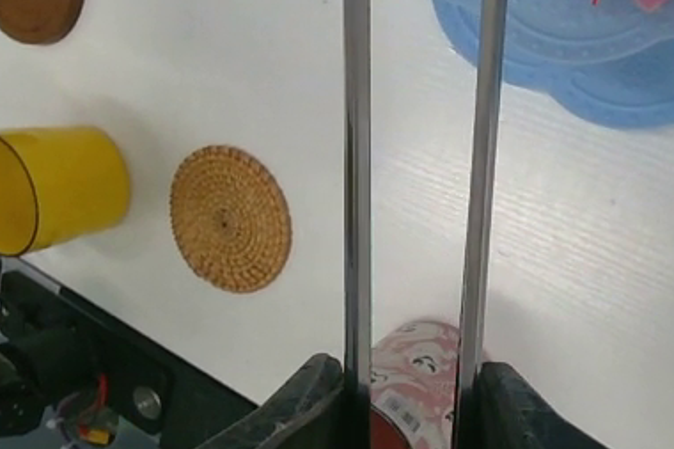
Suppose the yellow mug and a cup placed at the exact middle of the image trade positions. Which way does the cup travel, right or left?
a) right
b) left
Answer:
b
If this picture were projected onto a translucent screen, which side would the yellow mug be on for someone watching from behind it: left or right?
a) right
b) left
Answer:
a
